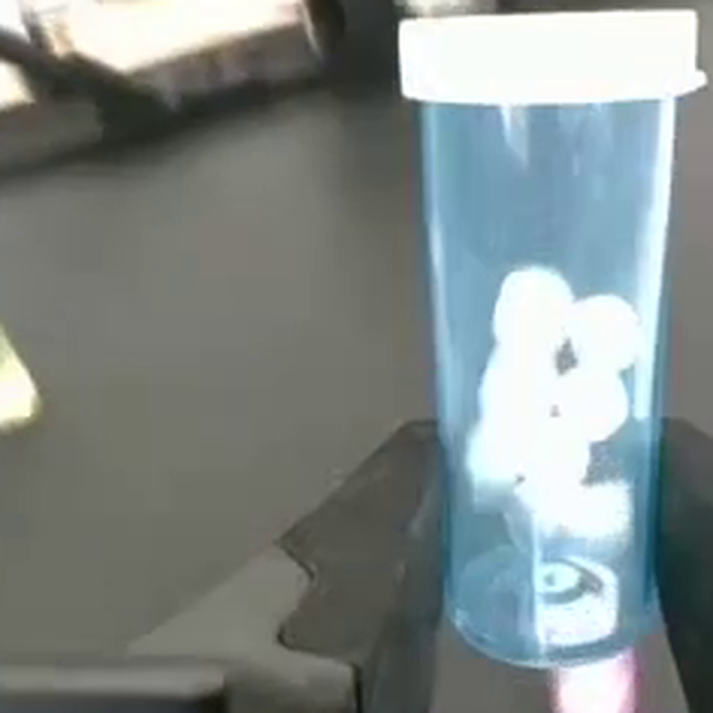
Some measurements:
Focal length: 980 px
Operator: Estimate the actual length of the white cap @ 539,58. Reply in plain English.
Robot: It's about 2.6 centimetres long.
